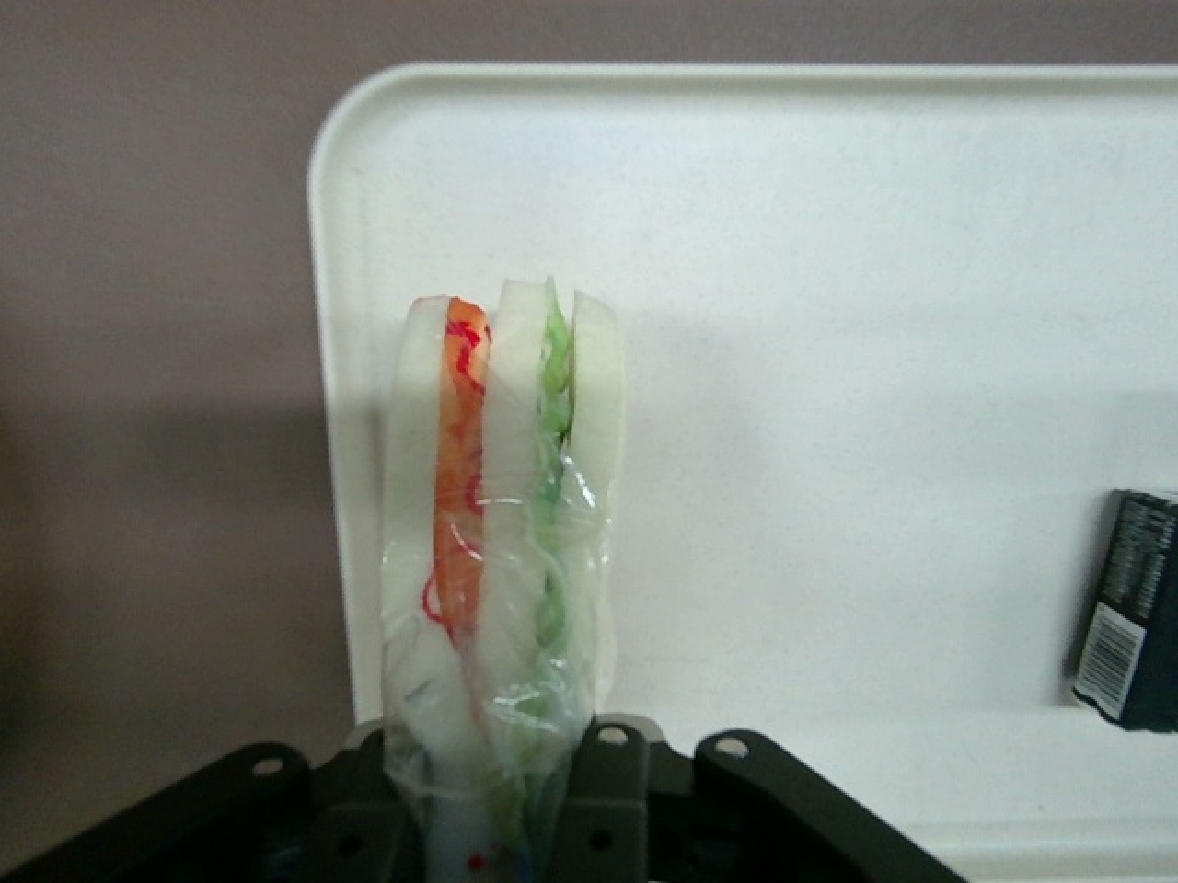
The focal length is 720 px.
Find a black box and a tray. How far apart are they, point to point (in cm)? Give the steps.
Black box: at (1129, 611), depth ≈ 22.6 cm
Tray: at (867, 333), depth ≈ 22.0 cm
Gap across the image ≈ 12.2 cm
Depth gap = 22.6 − 22.0 = 0.6 cm
Straight-line distance = √(gap across the image² + depth gap²) = √(12.2² + 0.6²) = 12.2 cm
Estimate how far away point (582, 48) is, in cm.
20.1
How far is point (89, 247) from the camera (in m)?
0.209
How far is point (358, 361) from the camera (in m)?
0.216
